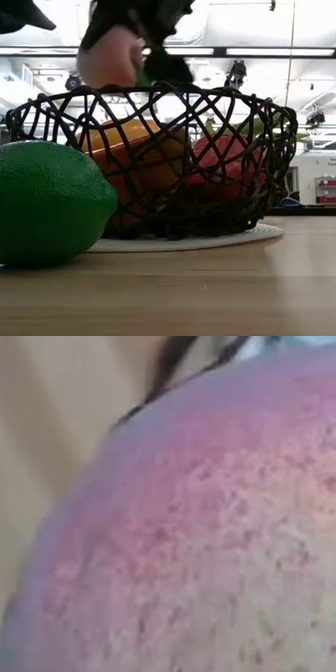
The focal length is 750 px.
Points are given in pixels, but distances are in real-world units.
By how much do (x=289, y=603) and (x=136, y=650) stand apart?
0.01 m

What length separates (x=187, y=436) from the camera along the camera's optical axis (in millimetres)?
70

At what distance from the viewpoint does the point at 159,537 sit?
0.07 metres

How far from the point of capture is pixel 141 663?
0.06 meters

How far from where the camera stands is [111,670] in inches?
2.43

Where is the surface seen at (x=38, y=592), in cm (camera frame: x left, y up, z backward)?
(1.2, -0.8, -7.1)

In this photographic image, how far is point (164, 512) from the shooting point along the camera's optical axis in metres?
0.07

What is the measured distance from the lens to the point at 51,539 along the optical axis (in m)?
0.07

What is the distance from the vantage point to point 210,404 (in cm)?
7.3

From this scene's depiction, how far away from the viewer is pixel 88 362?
1.209 feet

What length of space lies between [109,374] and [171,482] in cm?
30.0

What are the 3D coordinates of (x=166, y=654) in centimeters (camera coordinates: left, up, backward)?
(0.0, -1.2, -6.1)

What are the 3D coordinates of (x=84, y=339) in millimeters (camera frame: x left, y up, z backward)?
(39, 78, -370)

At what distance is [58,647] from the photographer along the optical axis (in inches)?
2.58

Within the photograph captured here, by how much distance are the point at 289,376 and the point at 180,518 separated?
20 millimetres

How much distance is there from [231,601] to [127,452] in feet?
0.07
